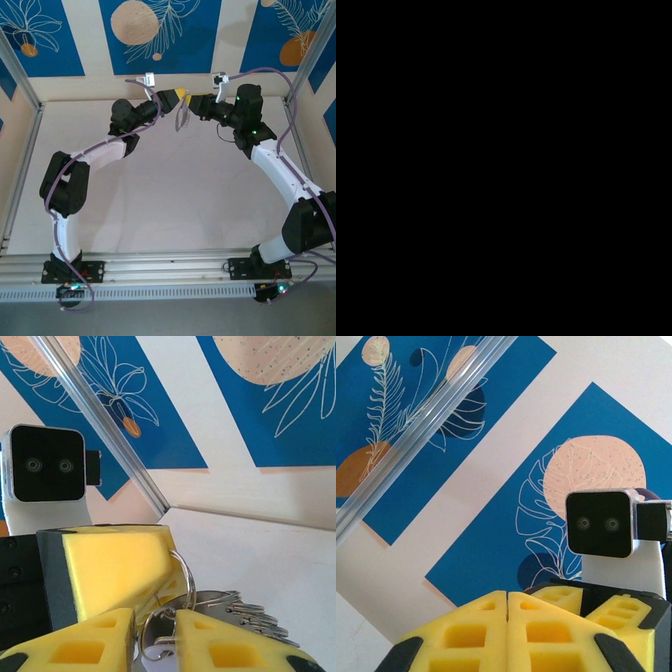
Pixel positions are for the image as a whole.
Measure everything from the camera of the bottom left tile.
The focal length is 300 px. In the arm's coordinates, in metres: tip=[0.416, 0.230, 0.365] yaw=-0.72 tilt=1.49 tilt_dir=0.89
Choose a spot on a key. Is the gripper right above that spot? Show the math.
Key: pixel (160, 666)
Spot straight below the gripper: (169, 638)
Offset right in the picture ≈ -0.008 m
Offset up in the picture ≈ -0.003 m
Picture right, in the arm's axes = (cos(yaw), sin(yaw)) = (cos(-0.72), sin(-0.72)) = (0.752, -0.659)
Picture up, in the arm's axes = (-sin(yaw), cos(yaw)) = (0.659, 0.752)
Move = offset right * picture right + offset up * picture up = -0.008 * (0.752, -0.659) + (-0.003) * (0.659, 0.752) = (-0.008, 0.003) m
New position = tip + move = (0.416, 0.230) + (-0.008, 0.003) = (0.408, 0.233) m
Length of the move = sqrt((-0.008)^2 + 0.003^2) = 0.009 m
Lined up (within 0.02 m)? 0.009 < 0.02, so yes
